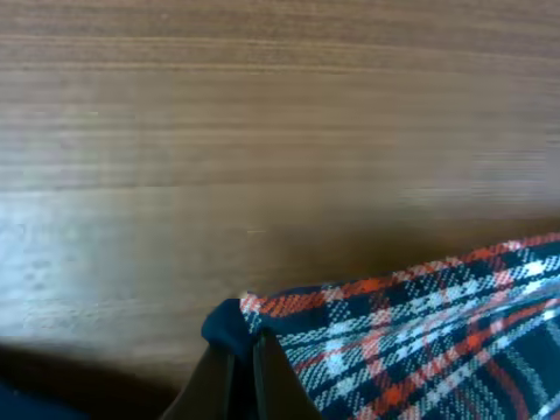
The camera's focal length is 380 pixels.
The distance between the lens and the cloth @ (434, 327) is 178 mm.
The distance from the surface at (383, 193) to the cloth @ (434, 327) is 66 mm.
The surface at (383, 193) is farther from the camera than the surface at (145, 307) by 33 mm.
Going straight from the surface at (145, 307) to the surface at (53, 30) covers 131 mm.
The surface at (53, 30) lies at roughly 163 mm from the camera.
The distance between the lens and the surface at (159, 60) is 173 mm.
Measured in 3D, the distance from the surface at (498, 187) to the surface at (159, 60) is 181 mm.
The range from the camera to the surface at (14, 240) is 147 mm.
